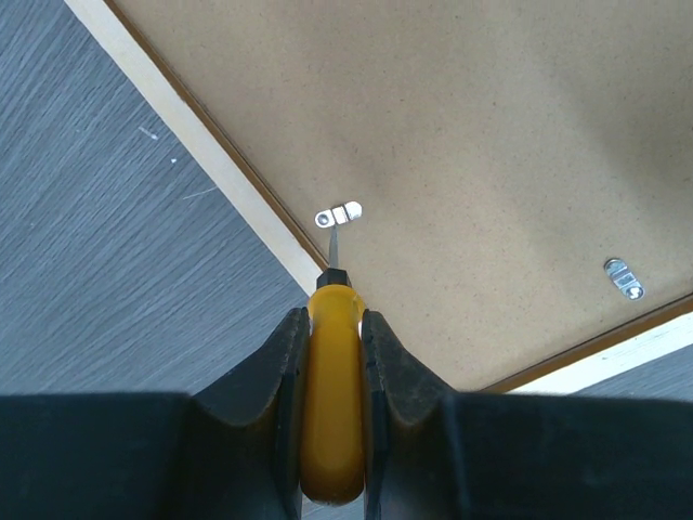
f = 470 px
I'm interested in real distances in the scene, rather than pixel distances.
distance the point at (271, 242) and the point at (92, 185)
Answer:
Roughly 110 millimetres in a straight line.
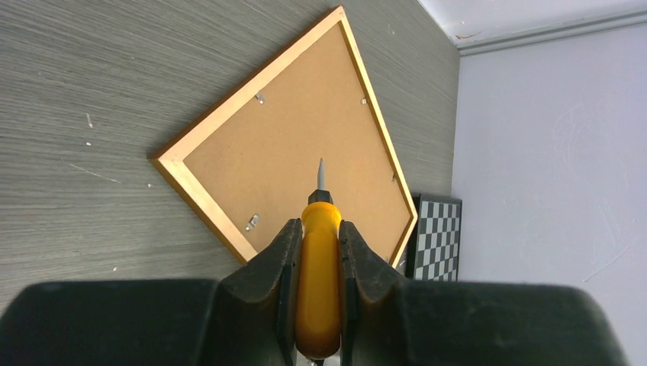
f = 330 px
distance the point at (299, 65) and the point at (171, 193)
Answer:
Roughly 220 millimetres in a straight line.
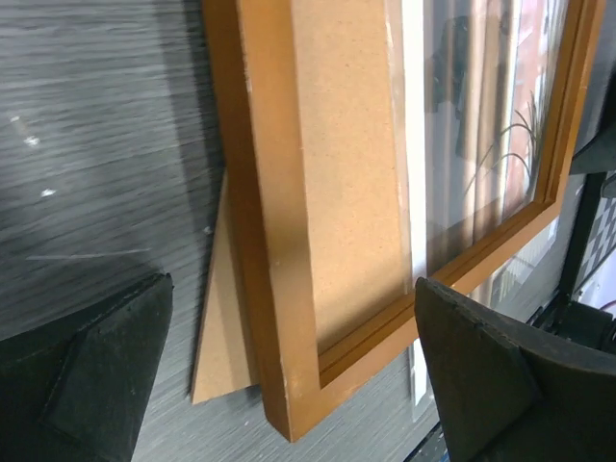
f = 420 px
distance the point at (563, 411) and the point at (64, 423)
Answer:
Roughly 91 millimetres in a straight line.
